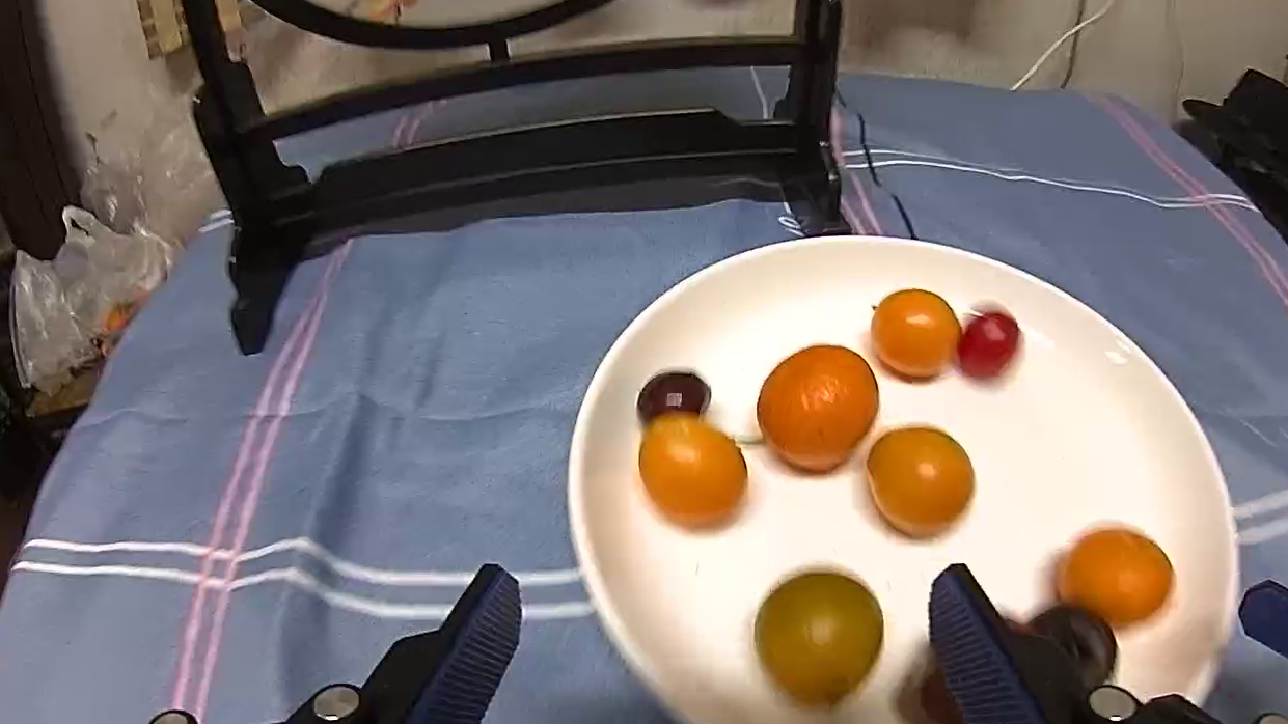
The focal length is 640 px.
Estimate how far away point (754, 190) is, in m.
0.388
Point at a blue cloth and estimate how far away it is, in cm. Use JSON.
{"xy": [242, 527], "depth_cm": 21.3}
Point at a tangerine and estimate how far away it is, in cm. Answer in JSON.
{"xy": [819, 400], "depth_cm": 21.7}
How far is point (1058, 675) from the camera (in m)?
0.077
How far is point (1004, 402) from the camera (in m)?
0.264
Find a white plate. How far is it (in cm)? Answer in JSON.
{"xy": [1084, 434], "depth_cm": 25.0}
